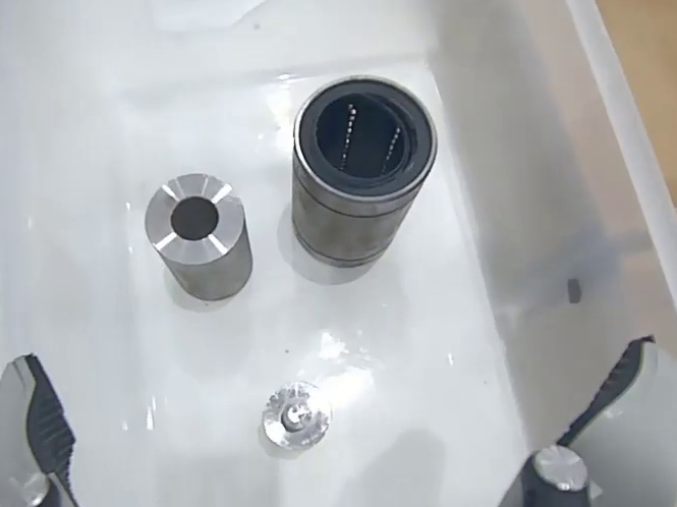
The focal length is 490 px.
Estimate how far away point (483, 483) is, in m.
0.218
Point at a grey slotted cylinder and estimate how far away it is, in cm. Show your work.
Position in the image: (195, 226)
Edges: (168, 182), (240, 288)
Apparent span = √((240 − 168)² + (288 − 182)²) = 128 px
Physical span ≈ 5.4 cm
Distance from the camera = focal length × physical span / apparent span = 490 × 5.4 / 128 = 20.7 cm
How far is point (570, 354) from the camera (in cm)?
19.2
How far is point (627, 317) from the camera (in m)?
0.156
